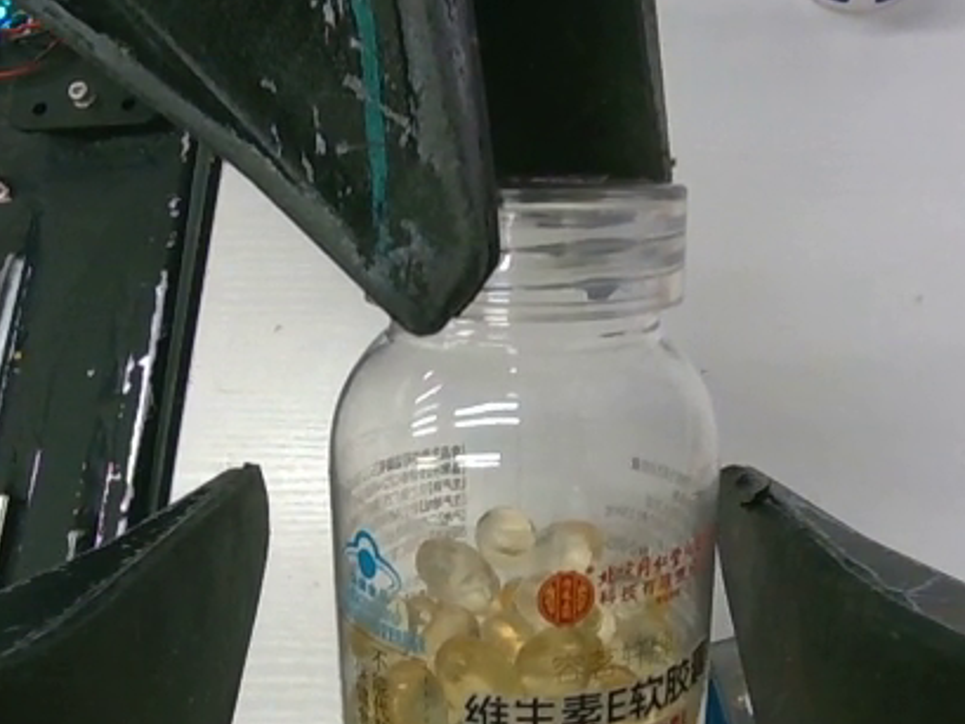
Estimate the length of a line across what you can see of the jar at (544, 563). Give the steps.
Real size ≈ 4.6 cm
Edges: (336, 563), (711, 563)
Apparent size = 711 − 336 = 375 px
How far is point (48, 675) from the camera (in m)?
0.077
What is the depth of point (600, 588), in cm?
10.2
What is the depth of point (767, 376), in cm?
32.1
